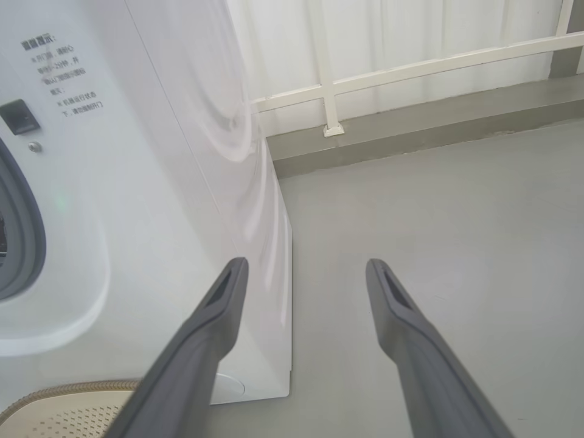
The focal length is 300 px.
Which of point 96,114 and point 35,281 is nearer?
point 96,114

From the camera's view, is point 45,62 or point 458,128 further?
point 458,128

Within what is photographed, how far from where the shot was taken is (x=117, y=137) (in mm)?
209

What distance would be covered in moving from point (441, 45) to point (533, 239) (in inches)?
29.06

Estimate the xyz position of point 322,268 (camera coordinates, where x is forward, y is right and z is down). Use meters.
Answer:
(0.681, 0.069, 0.115)

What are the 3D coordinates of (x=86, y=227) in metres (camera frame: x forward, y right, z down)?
(0.272, -0.188, 0.008)

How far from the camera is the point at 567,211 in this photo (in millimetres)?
643

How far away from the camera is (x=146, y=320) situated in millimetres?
322

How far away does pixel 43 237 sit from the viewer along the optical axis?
0.285 metres

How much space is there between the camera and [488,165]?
862 millimetres

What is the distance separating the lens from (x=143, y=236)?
257mm

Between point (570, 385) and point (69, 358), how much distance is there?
679 millimetres

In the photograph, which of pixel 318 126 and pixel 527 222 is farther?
pixel 318 126

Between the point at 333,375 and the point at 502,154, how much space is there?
0.838m

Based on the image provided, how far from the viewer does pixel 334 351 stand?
0.506 metres

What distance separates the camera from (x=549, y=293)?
0.496 meters

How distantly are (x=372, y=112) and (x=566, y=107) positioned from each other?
0.637m

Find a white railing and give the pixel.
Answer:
(457,60)
